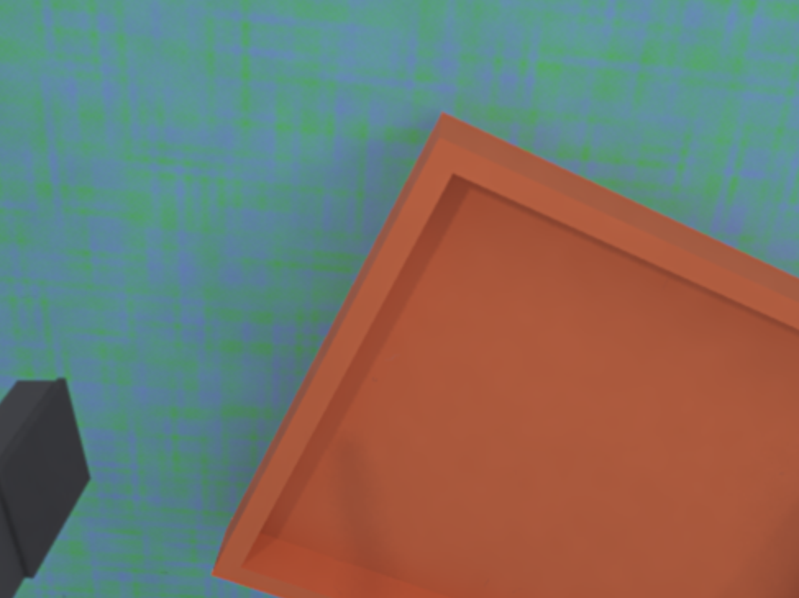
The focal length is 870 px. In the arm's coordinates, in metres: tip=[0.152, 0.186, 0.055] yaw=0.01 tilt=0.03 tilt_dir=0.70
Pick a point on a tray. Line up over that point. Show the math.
Tray: pixel (593, 418)
Going straight down, the gripper lands at: (487, 168)
Error right in the image ≈ 0.030 m
Error up in the image ≈ -0.082 m
Image right, in the arm's axes = (cos(yaw), sin(yaw)) = (cos(0.01), sin(0.01)) = (1.000, 0.010)
Image up, in the arm's axes = (-sin(yaw), cos(yaw)) = (-0.010, 1.000)
Move = error right · image right + error up · image up = 0.030 · (1.000, 0.010) + (-0.082) · (-0.010, 1.000) = (0.031, -0.082) m
Target = tip + move = (0.152, 0.186) + (0.031, -0.082) = (0.183, 0.104) m
Length of the move = √(0.031² + (-0.082)²) = 0.088 m
Lined up before the move (within 0.02 m)? 0.088 ≥ 0.02, so no
